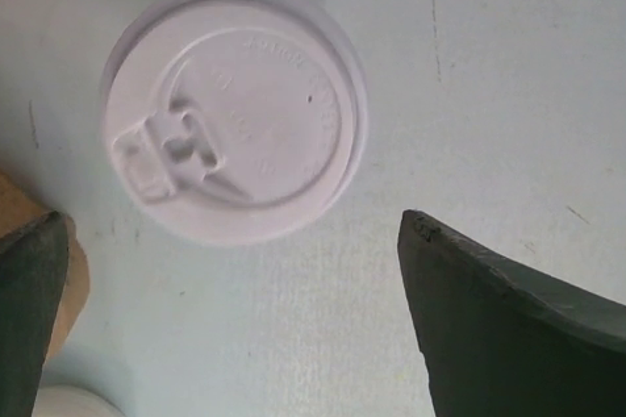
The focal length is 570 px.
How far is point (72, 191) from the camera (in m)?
0.308
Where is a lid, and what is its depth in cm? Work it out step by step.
Position in the image: (233, 75)
Endpoints: (104, 112), (366, 112)
Apparent size = 366 - 104 = 262 px
Physical size ~ 8.2 cm
Depth = focal length * physical size / apparent size = 570 * 8.2 / 262 = 17.8 cm
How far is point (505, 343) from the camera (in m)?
0.090
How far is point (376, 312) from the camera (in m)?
0.317
